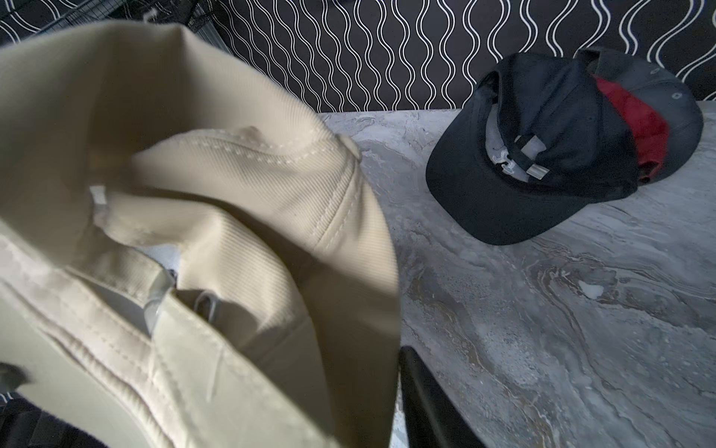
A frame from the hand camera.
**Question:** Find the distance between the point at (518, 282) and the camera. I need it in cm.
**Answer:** 31.8 centimetres.

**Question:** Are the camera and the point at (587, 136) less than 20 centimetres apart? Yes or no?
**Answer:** No.

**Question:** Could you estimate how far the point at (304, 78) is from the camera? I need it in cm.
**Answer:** 69.2 centimetres.

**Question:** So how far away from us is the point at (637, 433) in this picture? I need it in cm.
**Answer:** 22.4 centimetres.

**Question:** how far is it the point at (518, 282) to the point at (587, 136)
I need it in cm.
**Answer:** 18.4 centimetres.

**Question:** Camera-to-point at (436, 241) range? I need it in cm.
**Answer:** 38.9 centimetres.

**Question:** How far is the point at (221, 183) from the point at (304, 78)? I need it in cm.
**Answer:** 70.2 centimetres.

